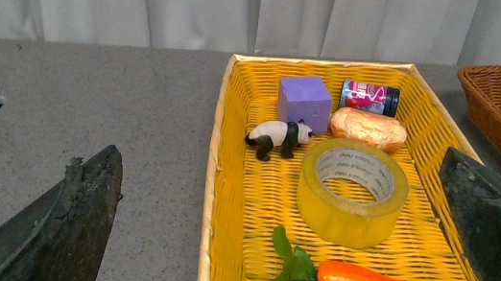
Which direction, right or left, takes the gripper closer to the tape seen at column 348, row 222?
Answer:
Right
In the camera view, which way is the yellow basket seen at column 250, row 194 from the tape seen at column 348, row 222: left or right?
Answer:
Left
Along the gripper's pointing axis, does a displacement of 250 millimeters bring the fingertips beyond the plane level with the tape seen at column 348, row 222?
Answer:
Yes
